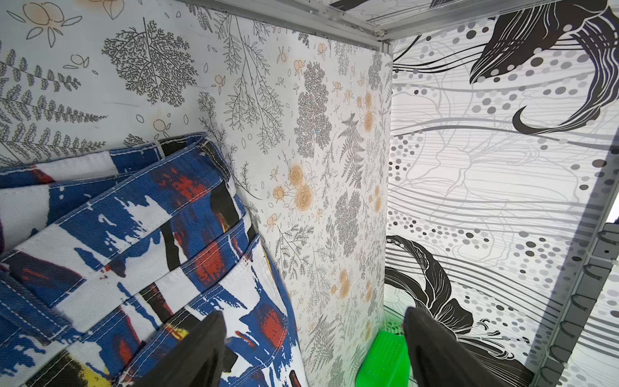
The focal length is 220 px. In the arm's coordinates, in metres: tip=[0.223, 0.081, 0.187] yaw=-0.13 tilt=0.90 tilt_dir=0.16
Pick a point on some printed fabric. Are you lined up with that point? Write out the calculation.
Printed fabric: at (132, 246)
Going straight down, the gripper lands at: (177, 229)
Offset right in the image ≈ -0.032 m
Offset up in the image ≈ -0.005 m
Image right, in the arm's axes = (cos(yaw), sin(yaw)) = (cos(-0.13), sin(-0.13)) = (0.992, -0.130)
Image up, in the arm's axes = (-sin(yaw), cos(yaw)) = (0.130, 0.992)
Move = offset right × image right + offset up × image up = -0.032 × (0.992, -0.130) + (-0.005) × (0.130, 0.992) = (-0.032, -0.001) m
Target = tip + move = (0.223, 0.081) + (-0.032, -0.001) = (0.191, 0.080) m
Distance to move = √((-0.032)² + (-0.001)²) = 0.032 m
Lined up (within 0.02 m)? 0.032 ≥ 0.02, so no
